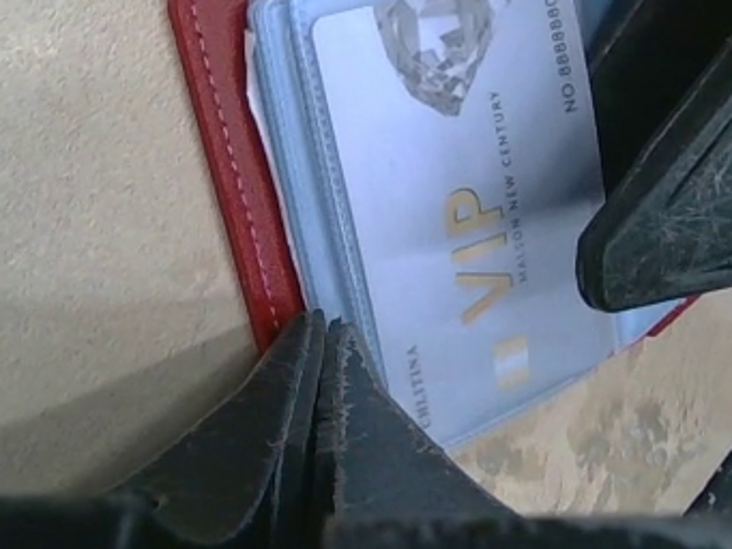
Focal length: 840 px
(1) ok so pixel column 718, row 485 and pixel column 299, row 39, which one is further away from the camera in this shot
[A] pixel column 718, row 485
[B] pixel column 299, row 39
Solution: A
(2) ok so pixel column 125, row 104 and pixel column 685, row 5, which one is further away from the camera in this shot
[A] pixel column 685, row 5
[B] pixel column 125, row 104
Solution: A
(3) Tell me the distance from the viewpoint to pixel column 22, row 466.
[A] 250 millimetres
[B] 118 millimetres
Solution: B
